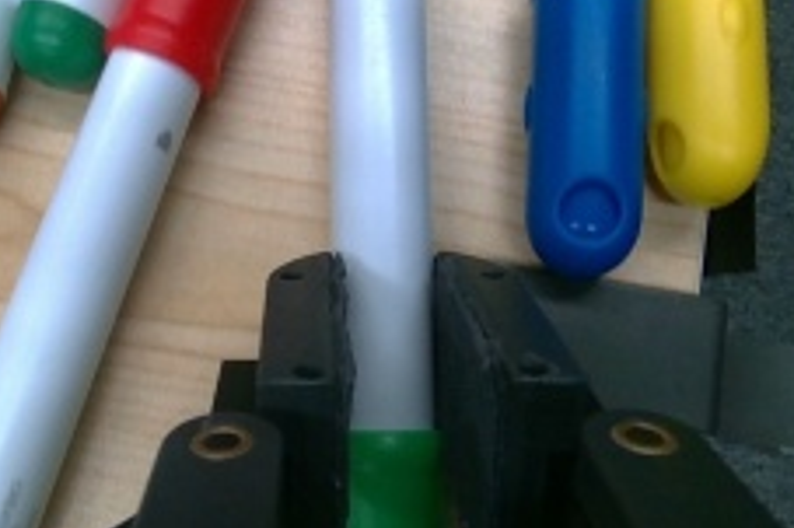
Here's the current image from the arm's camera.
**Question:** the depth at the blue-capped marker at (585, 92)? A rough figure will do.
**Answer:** Approximately 11 cm.

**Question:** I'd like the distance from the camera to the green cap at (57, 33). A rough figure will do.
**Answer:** I'd estimate 11 cm.

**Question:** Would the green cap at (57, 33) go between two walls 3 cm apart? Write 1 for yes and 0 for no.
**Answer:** 1

